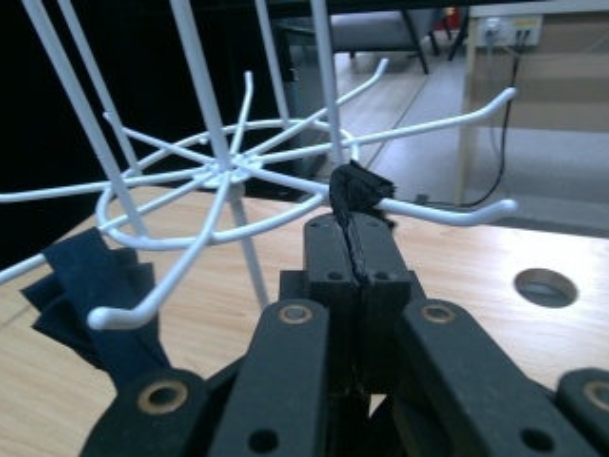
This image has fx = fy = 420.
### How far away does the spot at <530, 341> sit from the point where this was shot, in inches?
12.3in

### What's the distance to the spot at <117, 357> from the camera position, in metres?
0.123m

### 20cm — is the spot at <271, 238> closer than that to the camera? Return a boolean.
false

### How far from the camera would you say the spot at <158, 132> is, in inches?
54.1in

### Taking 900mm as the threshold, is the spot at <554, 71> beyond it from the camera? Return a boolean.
true

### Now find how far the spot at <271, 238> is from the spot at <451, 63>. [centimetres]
302.9cm

